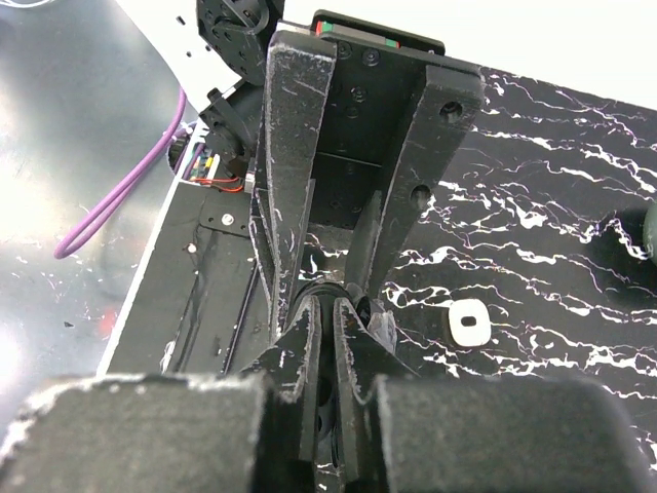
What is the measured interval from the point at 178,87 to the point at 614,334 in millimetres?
652

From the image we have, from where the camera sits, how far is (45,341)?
0.433 m

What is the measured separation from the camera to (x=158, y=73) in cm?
55.0

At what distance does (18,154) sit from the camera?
498 mm

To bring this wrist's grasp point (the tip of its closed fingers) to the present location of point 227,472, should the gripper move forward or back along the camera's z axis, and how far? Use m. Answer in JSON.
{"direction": "back", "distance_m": 0.107}

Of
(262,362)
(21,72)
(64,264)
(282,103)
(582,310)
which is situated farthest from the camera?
(21,72)

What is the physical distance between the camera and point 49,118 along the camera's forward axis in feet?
1.695

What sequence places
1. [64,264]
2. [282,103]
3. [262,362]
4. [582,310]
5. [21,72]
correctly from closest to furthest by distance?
[262,362]
[282,103]
[64,264]
[582,310]
[21,72]

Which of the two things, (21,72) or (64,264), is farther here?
(21,72)

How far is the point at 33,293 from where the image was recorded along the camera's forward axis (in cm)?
44.8

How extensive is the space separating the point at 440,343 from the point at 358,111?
1.233 feet

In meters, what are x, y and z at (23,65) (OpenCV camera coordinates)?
(-0.418, -0.251, 0.538)

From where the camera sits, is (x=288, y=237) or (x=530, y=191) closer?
(x=288, y=237)

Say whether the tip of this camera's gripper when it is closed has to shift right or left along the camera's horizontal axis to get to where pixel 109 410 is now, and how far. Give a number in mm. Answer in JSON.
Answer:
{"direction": "left", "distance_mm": 16}

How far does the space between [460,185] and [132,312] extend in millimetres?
436

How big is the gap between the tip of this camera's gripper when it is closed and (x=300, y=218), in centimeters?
3.3

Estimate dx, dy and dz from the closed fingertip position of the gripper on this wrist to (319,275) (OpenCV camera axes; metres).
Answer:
(-0.014, 0.010, 0.334)

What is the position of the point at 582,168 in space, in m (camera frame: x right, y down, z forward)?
(0.355, -0.116, 0.566)

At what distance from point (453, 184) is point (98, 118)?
477mm

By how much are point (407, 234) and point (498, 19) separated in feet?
1.867

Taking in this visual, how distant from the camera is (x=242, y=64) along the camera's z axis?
0.847 ft

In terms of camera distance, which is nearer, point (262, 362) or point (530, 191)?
point (262, 362)

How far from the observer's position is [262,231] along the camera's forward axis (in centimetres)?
20.0

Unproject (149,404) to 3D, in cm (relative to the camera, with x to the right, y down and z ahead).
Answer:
(-1.5, 1.2, 3.2)

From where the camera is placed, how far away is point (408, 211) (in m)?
0.157

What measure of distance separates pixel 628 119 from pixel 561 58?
13.9 centimetres

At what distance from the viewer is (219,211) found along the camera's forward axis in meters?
0.489
